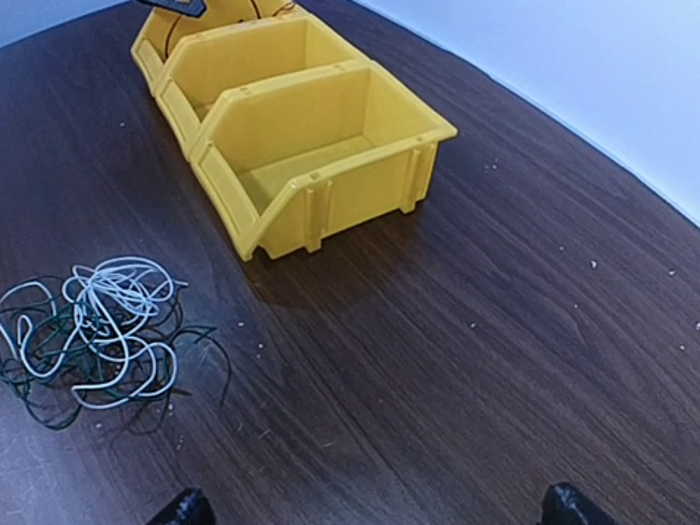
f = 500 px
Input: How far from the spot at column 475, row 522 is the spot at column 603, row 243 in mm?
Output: ~276 mm
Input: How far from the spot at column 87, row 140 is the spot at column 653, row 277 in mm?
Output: ~558 mm
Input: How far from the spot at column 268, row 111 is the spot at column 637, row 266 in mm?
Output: ~347 mm
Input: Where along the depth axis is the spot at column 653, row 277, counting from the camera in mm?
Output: ~388 mm
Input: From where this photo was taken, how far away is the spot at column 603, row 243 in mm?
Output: ~410 mm
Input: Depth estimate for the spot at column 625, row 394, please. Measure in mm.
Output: ~315 mm
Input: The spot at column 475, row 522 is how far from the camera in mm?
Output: ~259 mm
